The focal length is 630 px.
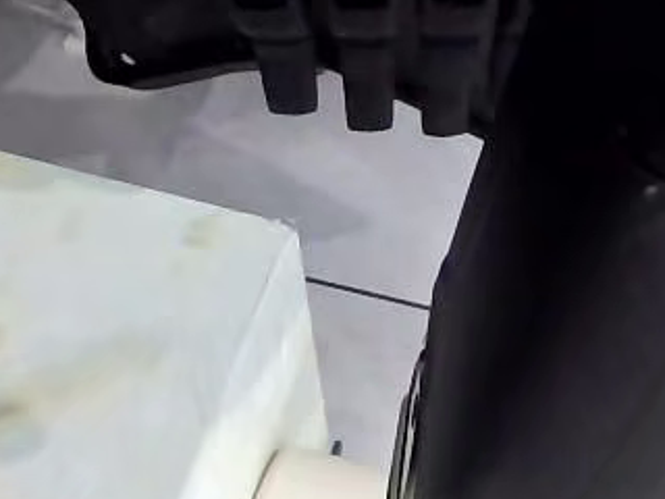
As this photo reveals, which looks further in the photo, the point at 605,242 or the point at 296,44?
the point at 296,44

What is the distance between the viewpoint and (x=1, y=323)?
261 millimetres

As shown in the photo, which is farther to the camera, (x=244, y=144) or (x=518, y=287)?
(x=244, y=144)

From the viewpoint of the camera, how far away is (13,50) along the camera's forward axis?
36.78 inches

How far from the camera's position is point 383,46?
12.6cm

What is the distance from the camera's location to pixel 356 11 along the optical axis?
0.377ft

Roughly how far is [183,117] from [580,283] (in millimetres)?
861

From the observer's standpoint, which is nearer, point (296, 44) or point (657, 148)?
point (657, 148)

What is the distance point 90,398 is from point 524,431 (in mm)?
213

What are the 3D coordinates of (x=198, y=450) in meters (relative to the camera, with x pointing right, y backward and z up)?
(-0.042, -0.233, -0.066)

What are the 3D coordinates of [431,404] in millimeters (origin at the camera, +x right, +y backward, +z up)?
(11, -69, -16)

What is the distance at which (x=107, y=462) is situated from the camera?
9.19 inches

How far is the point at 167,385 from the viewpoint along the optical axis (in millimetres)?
245

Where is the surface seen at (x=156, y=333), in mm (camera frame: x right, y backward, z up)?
(-62, -255, -30)

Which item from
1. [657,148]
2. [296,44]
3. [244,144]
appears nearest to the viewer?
[657,148]

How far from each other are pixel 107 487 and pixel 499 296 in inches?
8.12

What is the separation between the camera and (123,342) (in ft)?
0.834

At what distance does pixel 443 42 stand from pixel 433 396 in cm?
8.3

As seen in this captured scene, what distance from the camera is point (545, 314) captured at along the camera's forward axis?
0.051m

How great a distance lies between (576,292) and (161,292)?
0.760ft

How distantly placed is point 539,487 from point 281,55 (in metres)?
0.113

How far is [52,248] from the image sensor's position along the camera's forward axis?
277 millimetres

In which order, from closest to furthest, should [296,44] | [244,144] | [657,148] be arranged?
1. [657,148]
2. [296,44]
3. [244,144]
